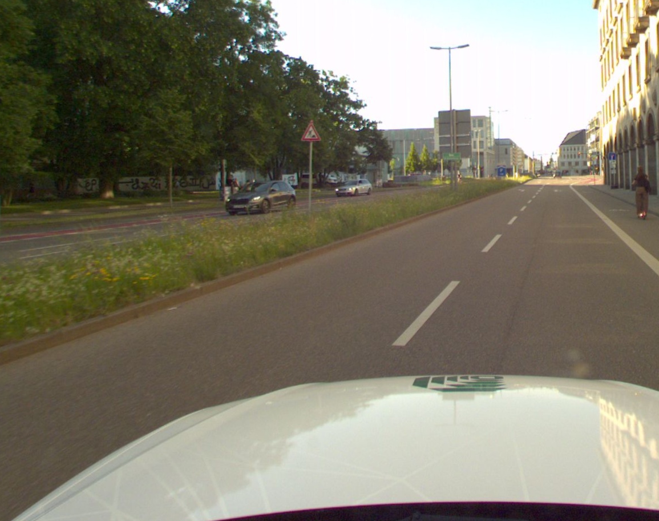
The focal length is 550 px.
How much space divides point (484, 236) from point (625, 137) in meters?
32.2

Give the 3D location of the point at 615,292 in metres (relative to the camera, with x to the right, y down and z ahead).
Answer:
(3.57, 0.44, 6.52)

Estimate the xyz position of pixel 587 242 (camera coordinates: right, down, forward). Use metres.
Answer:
(5.51, -0.29, 11.12)

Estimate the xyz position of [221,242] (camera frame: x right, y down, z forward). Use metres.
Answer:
(-1.64, -0.33, 9.56)

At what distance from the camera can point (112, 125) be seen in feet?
123

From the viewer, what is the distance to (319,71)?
229ft

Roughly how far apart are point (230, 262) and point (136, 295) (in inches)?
89.5

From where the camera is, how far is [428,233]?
44.7 ft

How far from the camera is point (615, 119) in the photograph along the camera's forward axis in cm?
4261

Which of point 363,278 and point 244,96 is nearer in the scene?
point 363,278

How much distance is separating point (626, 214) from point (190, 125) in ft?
81.4

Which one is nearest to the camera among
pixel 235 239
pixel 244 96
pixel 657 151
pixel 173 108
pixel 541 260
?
pixel 541 260

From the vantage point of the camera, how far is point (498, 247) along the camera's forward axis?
35.4 ft

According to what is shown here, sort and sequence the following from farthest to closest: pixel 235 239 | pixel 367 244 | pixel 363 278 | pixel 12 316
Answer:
pixel 367 244 → pixel 235 239 → pixel 363 278 → pixel 12 316

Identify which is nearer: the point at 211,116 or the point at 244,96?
the point at 211,116

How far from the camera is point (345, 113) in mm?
64705

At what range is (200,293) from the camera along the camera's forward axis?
750cm

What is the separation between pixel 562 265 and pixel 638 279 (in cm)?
144

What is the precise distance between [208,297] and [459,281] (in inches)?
127

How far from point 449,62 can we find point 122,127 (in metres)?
21.1

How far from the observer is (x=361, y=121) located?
68.5 metres

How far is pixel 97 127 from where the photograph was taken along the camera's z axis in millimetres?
36985

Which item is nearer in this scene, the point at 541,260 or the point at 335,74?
the point at 541,260
